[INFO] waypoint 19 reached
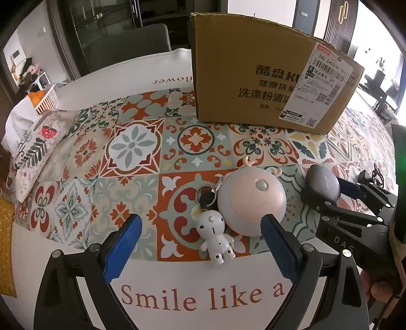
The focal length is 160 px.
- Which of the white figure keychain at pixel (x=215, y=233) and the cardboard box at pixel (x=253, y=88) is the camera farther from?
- Between the white figure keychain at pixel (x=215, y=233) and the cardboard box at pixel (x=253, y=88), the more distant from the lens is the cardboard box.
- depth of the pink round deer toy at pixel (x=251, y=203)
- The scene depth at the pink round deer toy at pixel (x=251, y=203) is 130 millimeters.
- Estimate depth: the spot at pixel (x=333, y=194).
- The spot at pixel (x=333, y=194) lies at roughly 134 millimeters from the camera.
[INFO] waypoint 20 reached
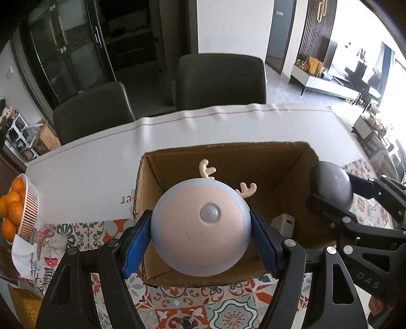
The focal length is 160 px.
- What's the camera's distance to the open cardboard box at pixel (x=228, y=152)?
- The range from the camera to the open cardboard box at pixel (x=228, y=152) is 185 millimeters.
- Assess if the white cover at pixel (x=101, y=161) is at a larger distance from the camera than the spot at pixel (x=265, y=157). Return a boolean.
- true
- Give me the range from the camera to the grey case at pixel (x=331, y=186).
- Seen from the camera, the grey case at pixel (x=331, y=186) lies at a depth of 101 millimeters.
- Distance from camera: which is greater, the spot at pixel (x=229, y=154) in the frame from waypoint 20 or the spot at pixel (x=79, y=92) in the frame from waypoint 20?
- Between the spot at pixel (x=229, y=154) in the frame from waypoint 20 and the spot at pixel (x=79, y=92) in the frame from waypoint 20, the one lying at greater depth is the spot at pixel (x=79, y=92) in the frame from waypoint 20.
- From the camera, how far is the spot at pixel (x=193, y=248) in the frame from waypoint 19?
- The spot at pixel (x=193, y=248) in the frame from waypoint 19 sits 141 millimeters from the camera.
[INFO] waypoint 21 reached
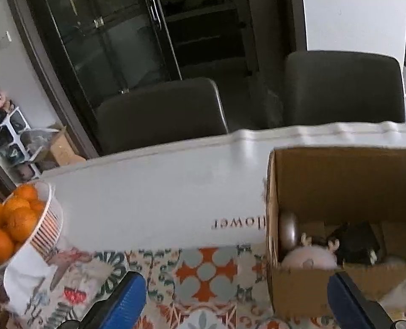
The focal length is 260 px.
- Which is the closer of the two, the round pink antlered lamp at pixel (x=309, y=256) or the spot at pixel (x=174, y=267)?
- Of the spot at pixel (x=174, y=267) and the round pink antlered lamp at pixel (x=309, y=256), the one nearer the lens is the round pink antlered lamp at pixel (x=309, y=256).
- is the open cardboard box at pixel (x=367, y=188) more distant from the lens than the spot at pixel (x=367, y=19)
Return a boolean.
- false
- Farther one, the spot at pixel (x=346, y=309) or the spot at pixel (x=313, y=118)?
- Of the two, the spot at pixel (x=346, y=309) and the spot at pixel (x=313, y=118), the farther is the spot at pixel (x=313, y=118).
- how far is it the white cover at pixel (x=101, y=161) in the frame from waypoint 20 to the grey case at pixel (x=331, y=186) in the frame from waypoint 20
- The estimated distance from the grey case at pixel (x=331, y=186) in the frame from waypoint 20 to the white cover at pixel (x=101, y=161) in the frame from waypoint 20 is 467 millimeters.
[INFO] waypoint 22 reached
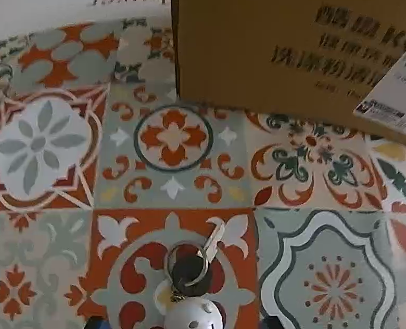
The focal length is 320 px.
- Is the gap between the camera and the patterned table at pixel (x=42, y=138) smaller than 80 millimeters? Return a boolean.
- false
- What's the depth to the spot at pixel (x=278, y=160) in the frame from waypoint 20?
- In camera coordinates, the spot at pixel (x=278, y=160) in the frame from waypoint 20 has a depth of 210 millimeters.
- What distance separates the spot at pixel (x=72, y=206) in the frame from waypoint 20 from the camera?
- The spot at pixel (x=72, y=206) in the frame from waypoint 20 has a depth from the camera of 294 millimeters.
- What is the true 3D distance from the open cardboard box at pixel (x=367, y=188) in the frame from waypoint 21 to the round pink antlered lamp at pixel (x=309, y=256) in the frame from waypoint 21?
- The segment joining the open cardboard box at pixel (x=367, y=188) in the frame from waypoint 21 and the round pink antlered lamp at pixel (x=309, y=256) in the frame from waypoint 21 has a length of 118 millimeters.
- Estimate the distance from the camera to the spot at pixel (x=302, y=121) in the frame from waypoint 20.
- Judging by eye, the spot at pixel (x=302, y=121) in the frame from waypoint 20 is 434 millimeters from the camera.
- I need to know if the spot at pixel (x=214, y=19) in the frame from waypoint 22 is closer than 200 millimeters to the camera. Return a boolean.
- true
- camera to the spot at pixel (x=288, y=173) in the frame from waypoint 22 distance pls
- Seen from the camera, the spot at pixel (x=288, y=173) in the frame from waypoint 22 lies at a depth of 194 millimeters.
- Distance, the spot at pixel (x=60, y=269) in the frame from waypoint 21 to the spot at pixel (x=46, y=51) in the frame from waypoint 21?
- A straight line from the spot at pixel (x=60, y=269) in the frame from waypoint 21 to the spot at pixel (x=46, y=51) in the frame from waypoint 21 would be 1569 millimeters long.
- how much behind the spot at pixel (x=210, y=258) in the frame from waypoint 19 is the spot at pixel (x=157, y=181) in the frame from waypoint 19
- The spot at pixel (x=157, y=181) in the frame from waypoint 19 sits deeper in the scene than the spot at pixel (x=210, y=258) in the frame from waypoint 19, by 53 millimeters.
